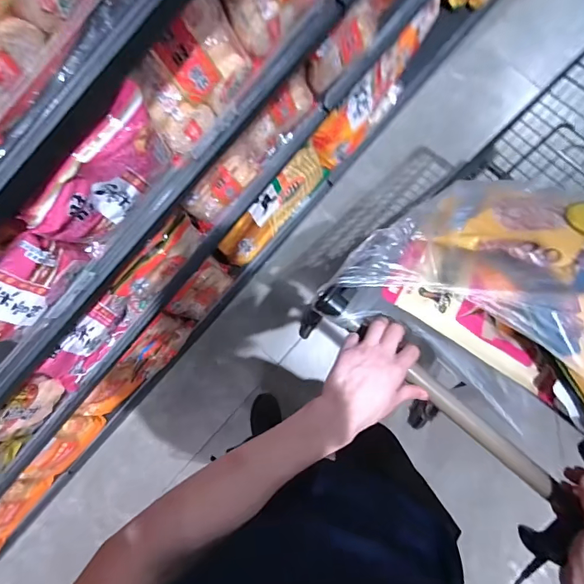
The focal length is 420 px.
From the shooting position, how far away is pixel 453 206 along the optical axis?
613mm

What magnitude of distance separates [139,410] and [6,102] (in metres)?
1.27

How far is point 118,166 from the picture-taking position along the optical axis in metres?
0.45

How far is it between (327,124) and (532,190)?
2.074 feet

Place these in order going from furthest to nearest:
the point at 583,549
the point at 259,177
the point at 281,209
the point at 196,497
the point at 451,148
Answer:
the point at 451,148, the point at 281,209, the point at 259,177, the point at 583,549, the point at 196,497

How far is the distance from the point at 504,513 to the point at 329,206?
1122 millimetres

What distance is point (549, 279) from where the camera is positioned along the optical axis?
533 mm

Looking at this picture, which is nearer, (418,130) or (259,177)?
(259,177)

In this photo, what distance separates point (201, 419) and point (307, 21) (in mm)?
1207

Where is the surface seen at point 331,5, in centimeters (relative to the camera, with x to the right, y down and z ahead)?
(5.2, -40.2, 63.9)

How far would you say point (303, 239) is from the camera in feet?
4.63

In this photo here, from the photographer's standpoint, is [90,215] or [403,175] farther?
[403,175]

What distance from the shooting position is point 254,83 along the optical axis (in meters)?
0.62

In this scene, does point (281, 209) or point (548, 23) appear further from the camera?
point (548, 23)

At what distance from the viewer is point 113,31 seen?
356 mm

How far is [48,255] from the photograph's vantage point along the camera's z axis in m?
0.50

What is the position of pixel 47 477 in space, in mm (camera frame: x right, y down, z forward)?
(-769, 585, 1214)

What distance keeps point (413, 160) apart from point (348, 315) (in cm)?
111.5

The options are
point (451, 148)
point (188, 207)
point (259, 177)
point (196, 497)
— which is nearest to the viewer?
point (196, 497)

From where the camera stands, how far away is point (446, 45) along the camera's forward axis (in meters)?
1.40

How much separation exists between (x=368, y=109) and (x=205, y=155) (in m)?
0.75

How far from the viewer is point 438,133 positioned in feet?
4.81

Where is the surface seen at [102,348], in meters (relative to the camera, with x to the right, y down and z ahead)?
(-0.409, 0.123, 0.866)
